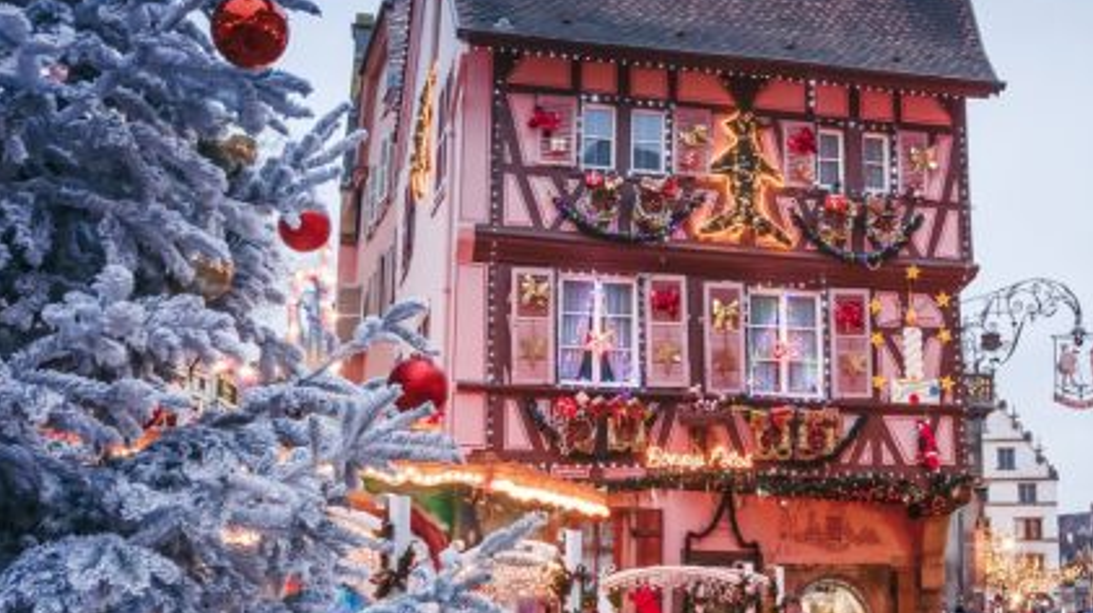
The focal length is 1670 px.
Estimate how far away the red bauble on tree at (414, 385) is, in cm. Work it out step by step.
Opposite edges: (388, 382), (448, 382)
Real size: about 25.6 cm
Size in pixels = 448 - 388 = 60 px
Distance from the camera = focal length * real size / size in pixels = 1670 * 25.6 / 60 = 712.5 cm
